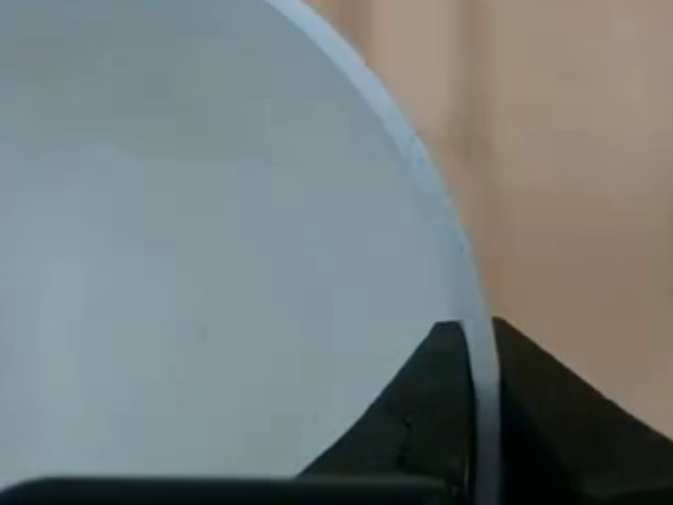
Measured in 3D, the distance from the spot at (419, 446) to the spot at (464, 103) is 22.2 centimeters.
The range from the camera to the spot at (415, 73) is 27.2 centimeters.
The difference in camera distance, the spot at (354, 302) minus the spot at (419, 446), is 6.0 centimeters.
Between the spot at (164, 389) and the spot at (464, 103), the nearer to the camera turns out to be the spot at (164, 389).
